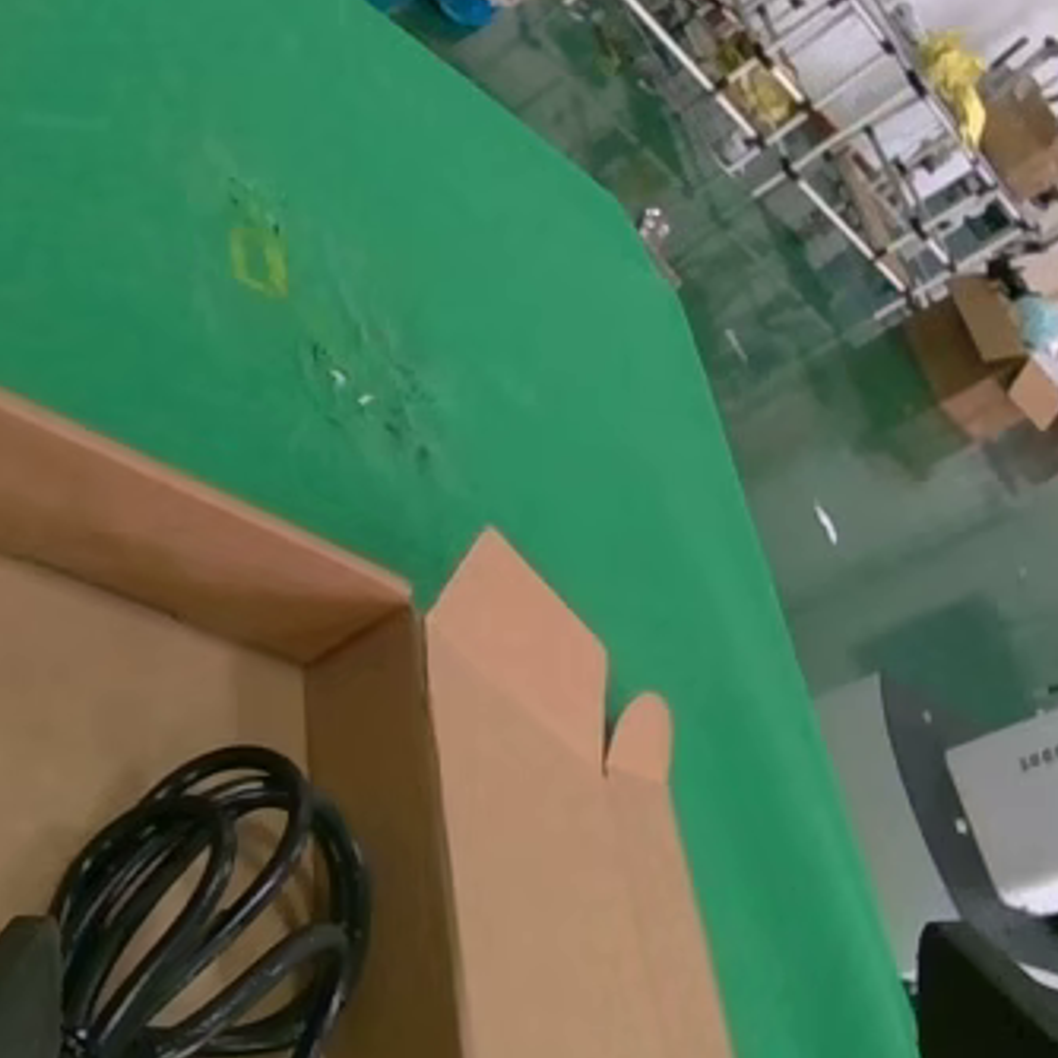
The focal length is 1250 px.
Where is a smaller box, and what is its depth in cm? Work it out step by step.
Position in the image: (983, 375)
Endpoints: (939, 301), (1018, 424)
Span in the image = √((1018 - 939)² + (424 - 301)²) = 146 px
True span ≈ 59.9 cm
Depth = focal length · true span / span in the image = 1250 · 59.9 / 146 = 512.8 cm
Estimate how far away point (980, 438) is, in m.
5.233
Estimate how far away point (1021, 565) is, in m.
4.638
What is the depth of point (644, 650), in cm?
62.3
